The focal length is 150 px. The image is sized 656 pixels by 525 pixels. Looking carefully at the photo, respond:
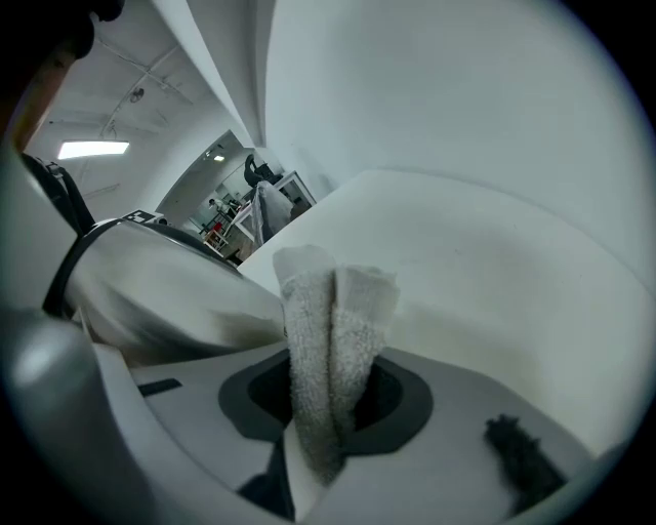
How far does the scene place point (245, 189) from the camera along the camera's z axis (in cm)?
365.4

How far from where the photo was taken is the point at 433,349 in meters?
0.101

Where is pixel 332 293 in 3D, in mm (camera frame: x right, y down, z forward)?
(2, 17, 78)

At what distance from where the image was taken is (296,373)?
0.067m

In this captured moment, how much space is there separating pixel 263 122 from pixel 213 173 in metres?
3.281

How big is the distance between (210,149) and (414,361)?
14.201 ft

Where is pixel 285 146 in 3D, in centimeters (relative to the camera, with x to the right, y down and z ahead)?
(-38.0, -101.9, 117.7)

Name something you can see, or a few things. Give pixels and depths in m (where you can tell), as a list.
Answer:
- kettle wall [165, 298]
- cloth [331, 318]: 0.073 m

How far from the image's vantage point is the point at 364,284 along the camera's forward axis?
0.076 meters

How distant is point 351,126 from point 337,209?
0.257m

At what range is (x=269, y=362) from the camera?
65 mm

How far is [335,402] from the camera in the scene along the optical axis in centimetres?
6.3

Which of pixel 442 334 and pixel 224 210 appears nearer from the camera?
pixel 442 334

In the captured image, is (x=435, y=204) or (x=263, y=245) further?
(x=263, y=245)

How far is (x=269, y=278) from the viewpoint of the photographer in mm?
301

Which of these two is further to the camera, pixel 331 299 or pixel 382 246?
pixel 382 246

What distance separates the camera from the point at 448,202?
184 mm

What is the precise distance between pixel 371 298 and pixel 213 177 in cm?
496.7
